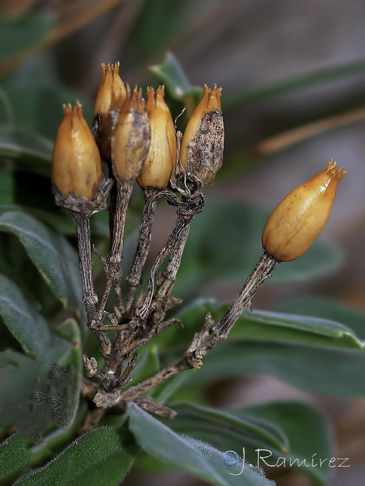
### How far does the branching woody stalk at 180,189 lie from the point of view of this shot? Use metres. Just the number.
0.082

### Compute the depth of the yellow-brown capsule at 159,142 in camera coordinates. Use metres. Just the number.
0.080

### Distance from the yellow-brown capsule at 159,142 to the branching woody stalk at 180,189? Use metres. Just the number.
0.006

### Tell me the distance between the camera and the spot at 129,134. Use metres. Just the number.
0.075

### The spot at 47,268 closer than 0.07 m to the lens? (Y/N)
N

### quick q: the spot at 133,102 farther from cam than the spot at 191,326? (Y/N)
N

